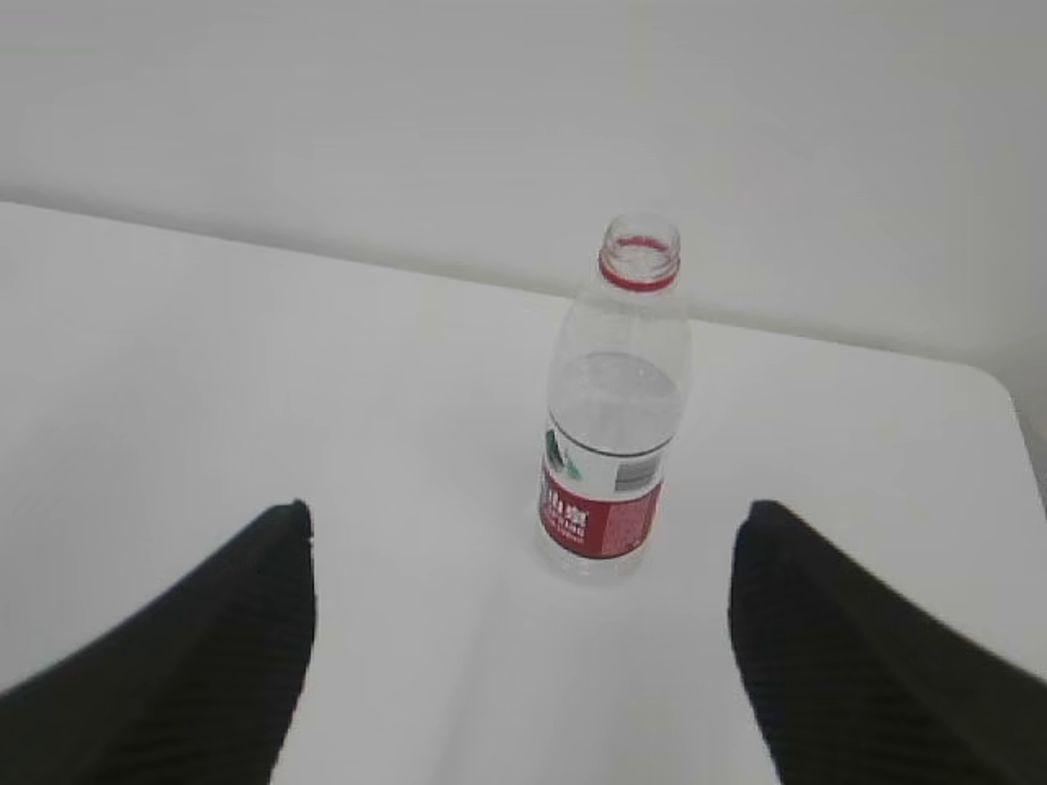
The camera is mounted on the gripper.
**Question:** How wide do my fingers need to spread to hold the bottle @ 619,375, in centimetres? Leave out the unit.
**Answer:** 6.1

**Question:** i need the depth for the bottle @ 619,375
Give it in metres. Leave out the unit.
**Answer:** 0.336

